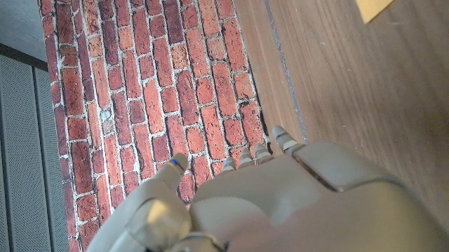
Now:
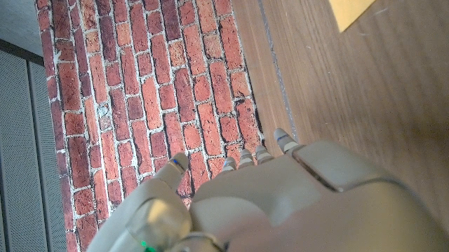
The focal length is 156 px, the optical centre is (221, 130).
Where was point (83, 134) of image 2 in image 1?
[86, 139]
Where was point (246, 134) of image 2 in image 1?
[251, 136]
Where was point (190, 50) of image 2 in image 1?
[193, 52]
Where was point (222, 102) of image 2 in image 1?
[226, 104]
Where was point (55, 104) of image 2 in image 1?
[58, 109]
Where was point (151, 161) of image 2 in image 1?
[153, 166]
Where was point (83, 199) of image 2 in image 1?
[86, 204]
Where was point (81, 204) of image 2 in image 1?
[84, 210]
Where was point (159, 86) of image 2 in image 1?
[161, 89]
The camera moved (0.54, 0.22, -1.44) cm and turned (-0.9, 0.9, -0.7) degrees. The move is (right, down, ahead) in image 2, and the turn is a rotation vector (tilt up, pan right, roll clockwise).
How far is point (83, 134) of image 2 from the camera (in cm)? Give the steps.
In image 1: (86, 139)
Lens distortion: small
With the camera's turn undone = (86, 139) rotated by (0.9, -0.9, 0.7) degrees = (82, 135)
Shift in x = 82 − 83 = -1 px, too small to triangulate
Estimated depth ≈ 64.2 cm
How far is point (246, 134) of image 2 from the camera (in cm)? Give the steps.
In image 1: (251, 136)
Lens distortion: small
With the camera's turn undone = (251, 136) rotated by (0.9, -0.9, 0.7) degrees = (248, 134)
Shift in x = 248 − 246 = 2 px, too small to triangulate
Estimated depth ≈ 55.6 cm
